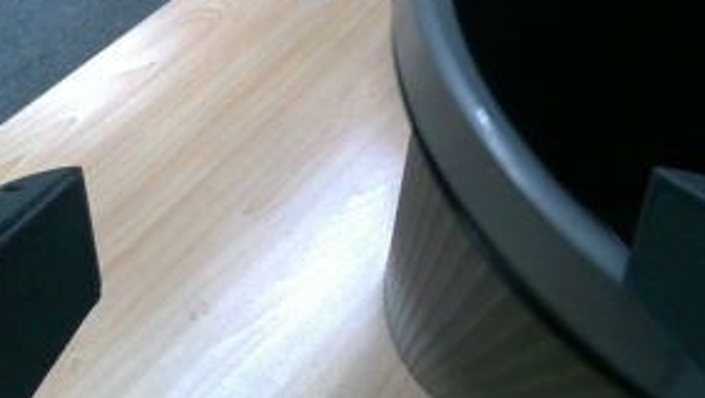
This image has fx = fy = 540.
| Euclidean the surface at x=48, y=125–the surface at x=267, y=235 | 212 millimeters |
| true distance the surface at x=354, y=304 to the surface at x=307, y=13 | 285 millimeters |
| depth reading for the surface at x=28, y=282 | 72 millimeters |
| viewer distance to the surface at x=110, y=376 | 354 millimeters |
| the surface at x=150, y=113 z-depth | 451 millimeters |
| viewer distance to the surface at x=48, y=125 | 440 millimeters |
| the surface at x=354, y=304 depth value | 387 millimeters |
